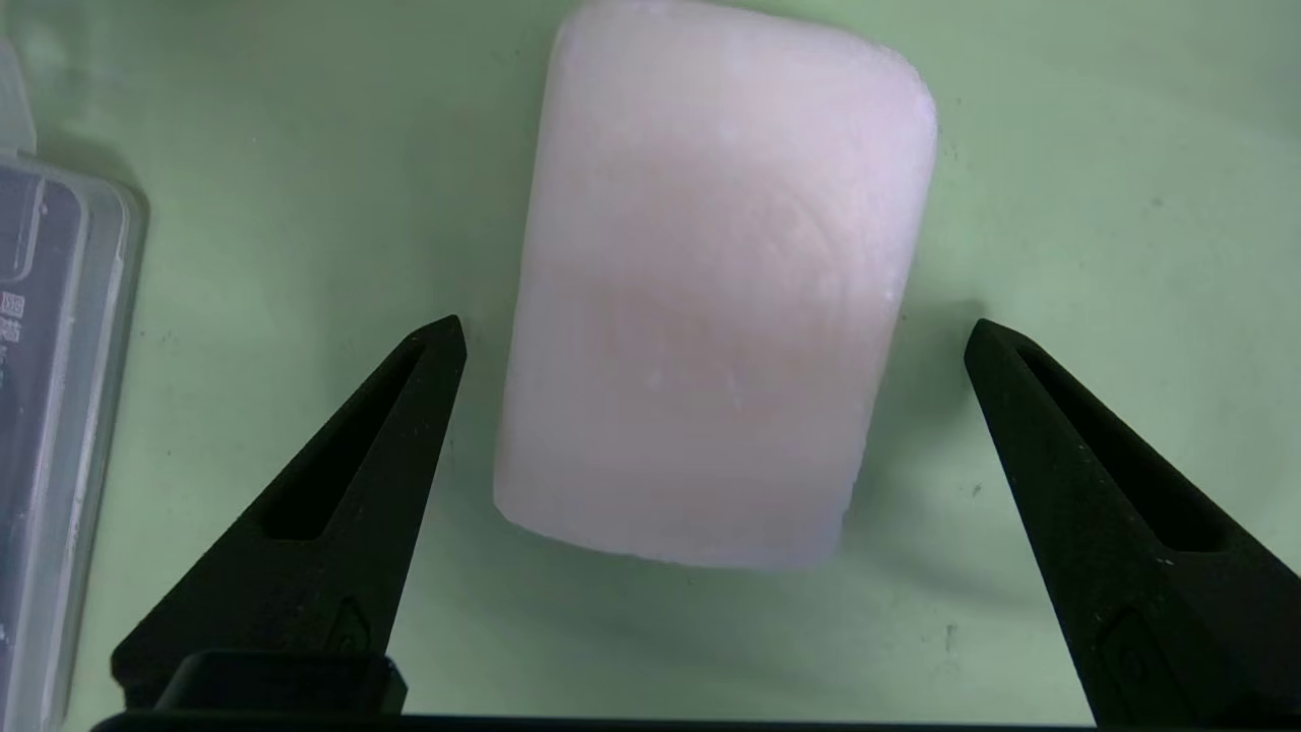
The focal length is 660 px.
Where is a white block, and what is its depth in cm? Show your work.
Pixel: (711, 285)
Opposite edges: (522, 254), (897, 318)
Size in the image = √((897 − 522)² + (318 − 254)²) = 380 px
Physical size ≈ 6.2 cm
Distance = focal length × physical size ÷ size in the image = 660 × 6.2 ÷ 380 = 10.8 cm
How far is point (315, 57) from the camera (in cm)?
12.8
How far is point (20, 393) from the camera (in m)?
0.124
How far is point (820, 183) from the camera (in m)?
0.101
